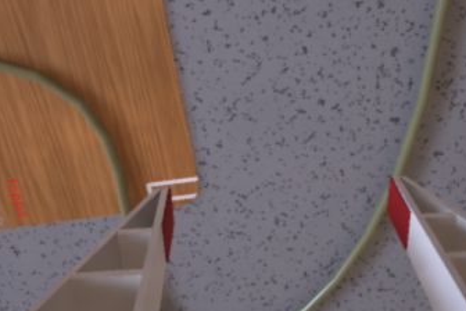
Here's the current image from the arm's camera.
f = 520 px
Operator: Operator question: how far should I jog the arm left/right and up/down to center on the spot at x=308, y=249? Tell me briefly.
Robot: 1.2 inches right and 4.6 inches down.
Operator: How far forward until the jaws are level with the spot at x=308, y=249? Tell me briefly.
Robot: Around 4.8 inches forward.
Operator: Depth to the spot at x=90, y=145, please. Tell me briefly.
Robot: Roughly 10.3 inches from the viewpoint.
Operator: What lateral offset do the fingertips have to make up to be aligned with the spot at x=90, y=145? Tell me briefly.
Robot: Roughly 3.3 inches left for the spot at x=90, y=145.
